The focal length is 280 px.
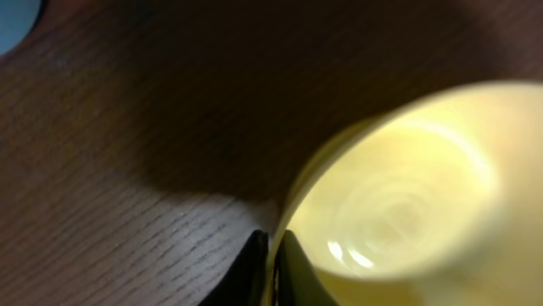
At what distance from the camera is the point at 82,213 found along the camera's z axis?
0.11 metres

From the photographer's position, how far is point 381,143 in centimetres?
10.9

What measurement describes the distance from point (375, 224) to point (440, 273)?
0.04m

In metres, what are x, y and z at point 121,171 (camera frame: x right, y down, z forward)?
(-0.056, 0.007, 0.105)

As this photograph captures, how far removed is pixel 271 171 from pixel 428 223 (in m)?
0.07

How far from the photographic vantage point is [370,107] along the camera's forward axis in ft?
0.36

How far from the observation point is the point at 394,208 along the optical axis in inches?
4.38

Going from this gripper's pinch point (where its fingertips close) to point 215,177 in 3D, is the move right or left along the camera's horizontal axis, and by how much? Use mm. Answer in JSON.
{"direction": "left", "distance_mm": 21}

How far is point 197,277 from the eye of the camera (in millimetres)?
119

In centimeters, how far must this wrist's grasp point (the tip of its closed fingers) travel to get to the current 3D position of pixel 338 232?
3.1

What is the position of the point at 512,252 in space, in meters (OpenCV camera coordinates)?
(0.103, 0.042, 0.116)

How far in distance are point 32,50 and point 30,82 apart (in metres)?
0.01

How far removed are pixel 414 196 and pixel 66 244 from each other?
142mm

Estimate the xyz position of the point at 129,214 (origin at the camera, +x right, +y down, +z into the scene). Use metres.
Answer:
(-0.056, 0.025, 0.109)

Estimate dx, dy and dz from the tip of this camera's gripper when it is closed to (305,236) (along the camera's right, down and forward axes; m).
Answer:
(0.014, -0.002, 0.011)

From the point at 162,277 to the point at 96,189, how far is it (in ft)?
0.15

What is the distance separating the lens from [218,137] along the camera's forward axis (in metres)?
0.10

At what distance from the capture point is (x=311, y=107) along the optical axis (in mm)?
107

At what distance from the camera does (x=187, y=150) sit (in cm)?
10.5

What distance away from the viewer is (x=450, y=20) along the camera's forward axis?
0.10 meters

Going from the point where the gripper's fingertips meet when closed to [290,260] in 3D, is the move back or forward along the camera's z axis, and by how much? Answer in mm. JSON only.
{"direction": "back", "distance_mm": 22}
